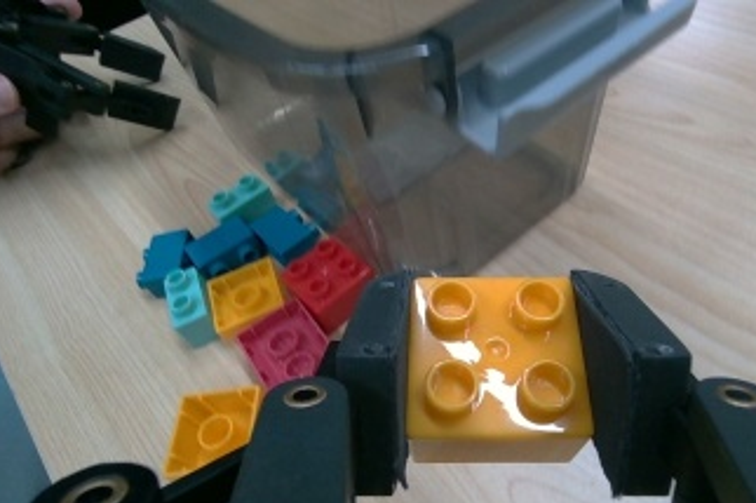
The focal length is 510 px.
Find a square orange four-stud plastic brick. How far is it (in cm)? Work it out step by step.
Pixel: (496, 365)
Opposite edges: (500, 278), (500, 461)
Apparent size = 461 - 278 = 183 px
Actual size ≈ 3.3 cm
Distance from the camera = focal length · actual size / apparent size = 510 · 3.3 / 183 = 9.2 cm
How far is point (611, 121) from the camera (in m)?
0.300
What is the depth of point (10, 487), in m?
0.295
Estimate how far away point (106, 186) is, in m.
0.321
